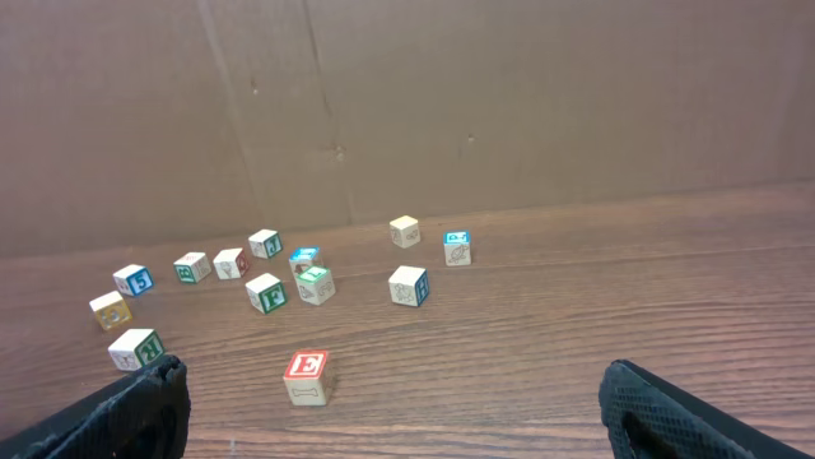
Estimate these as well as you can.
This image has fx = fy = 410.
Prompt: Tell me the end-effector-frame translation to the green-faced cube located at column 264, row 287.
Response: 15.7 cm left, 17.8 cm down and 31.5 cm forward

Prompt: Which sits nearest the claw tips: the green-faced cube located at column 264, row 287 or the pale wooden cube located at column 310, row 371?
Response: the pale wooden cube

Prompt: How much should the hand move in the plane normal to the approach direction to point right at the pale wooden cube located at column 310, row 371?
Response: 7.6 cm left and 16.9 cm down

